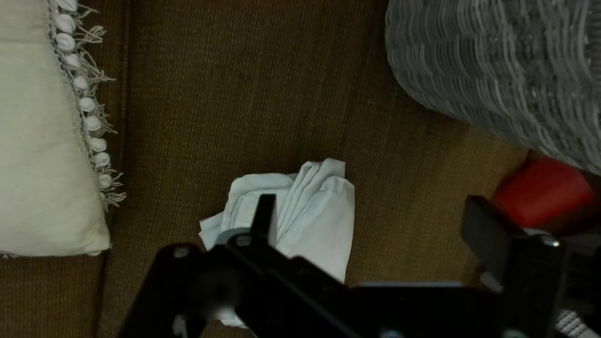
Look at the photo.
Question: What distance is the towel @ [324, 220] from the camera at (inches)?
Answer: 14.5 in

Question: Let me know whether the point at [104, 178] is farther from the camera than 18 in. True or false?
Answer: false

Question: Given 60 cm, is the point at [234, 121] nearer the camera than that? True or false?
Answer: true

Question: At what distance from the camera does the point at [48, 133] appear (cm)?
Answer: 27.9 cm

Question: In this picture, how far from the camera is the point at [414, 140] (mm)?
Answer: 431 mm

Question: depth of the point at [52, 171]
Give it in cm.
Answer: 28.5 cm

